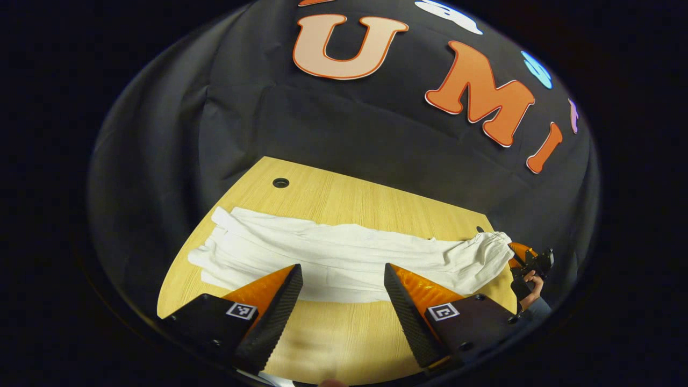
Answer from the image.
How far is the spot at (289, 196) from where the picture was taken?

0.525 meters

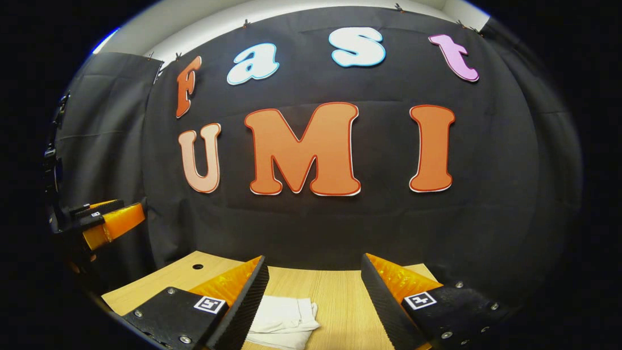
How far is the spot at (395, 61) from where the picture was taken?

0.458 meters

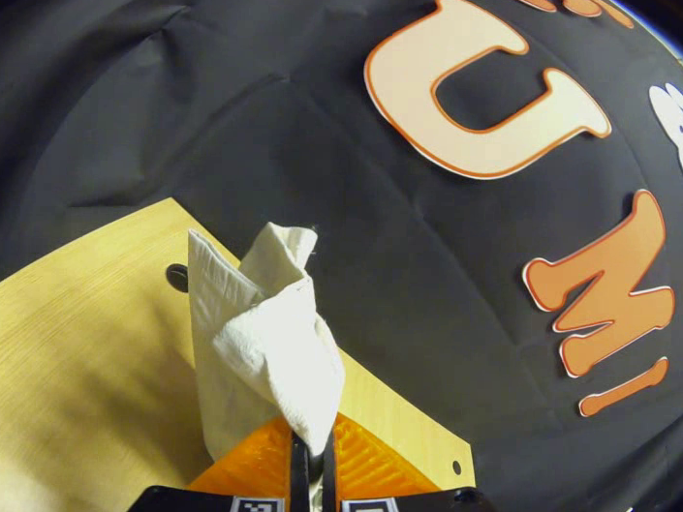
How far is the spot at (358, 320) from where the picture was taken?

0.595 meters

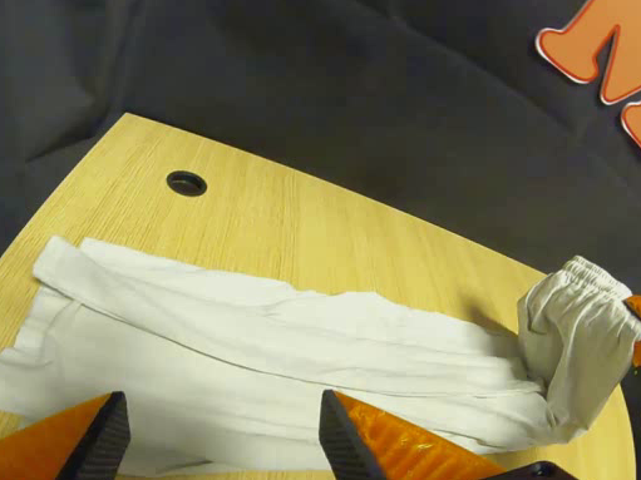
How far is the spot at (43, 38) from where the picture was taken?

0.359 meters

